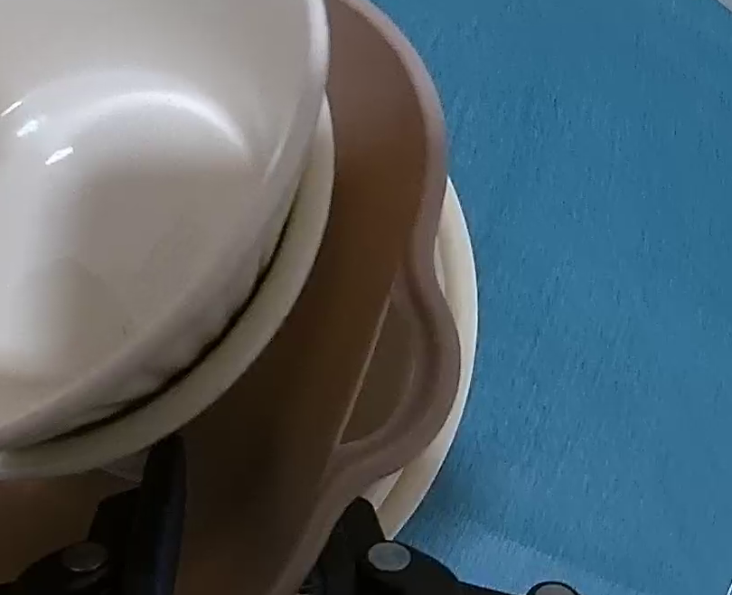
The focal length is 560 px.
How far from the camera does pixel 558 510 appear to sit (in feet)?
0.580

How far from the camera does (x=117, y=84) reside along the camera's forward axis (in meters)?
0.129

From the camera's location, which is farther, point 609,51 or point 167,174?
point 609,51

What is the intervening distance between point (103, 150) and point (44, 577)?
0.103m

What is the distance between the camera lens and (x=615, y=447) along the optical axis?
0.184 meters

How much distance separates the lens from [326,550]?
0.081m

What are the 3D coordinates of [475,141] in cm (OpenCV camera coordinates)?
(4.1, -5.5, 19.5)

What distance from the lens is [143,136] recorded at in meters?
0.128

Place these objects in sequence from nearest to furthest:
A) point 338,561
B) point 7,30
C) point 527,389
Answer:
point 338,561, point 7,30, point 527,389

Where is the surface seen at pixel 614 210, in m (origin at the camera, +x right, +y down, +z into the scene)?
(0.098, -0.033, 0.199)

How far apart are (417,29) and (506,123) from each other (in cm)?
4.9

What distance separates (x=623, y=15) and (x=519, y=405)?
0.593 feet

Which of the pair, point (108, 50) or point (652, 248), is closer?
point (108, 50)

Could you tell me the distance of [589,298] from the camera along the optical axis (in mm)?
192

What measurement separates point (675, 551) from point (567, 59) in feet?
0.639

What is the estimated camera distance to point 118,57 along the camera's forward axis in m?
0.125

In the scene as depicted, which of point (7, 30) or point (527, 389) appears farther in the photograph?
point (527, 389)

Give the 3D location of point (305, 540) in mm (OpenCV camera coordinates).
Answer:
(-8, 37, 78)

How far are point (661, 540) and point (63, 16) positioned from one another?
25.6cm

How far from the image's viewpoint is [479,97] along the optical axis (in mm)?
197

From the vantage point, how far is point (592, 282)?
0.193m

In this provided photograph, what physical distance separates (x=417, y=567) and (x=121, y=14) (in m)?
0.135

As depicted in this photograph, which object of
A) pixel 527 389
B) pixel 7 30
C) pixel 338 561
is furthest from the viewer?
pixel 527 389
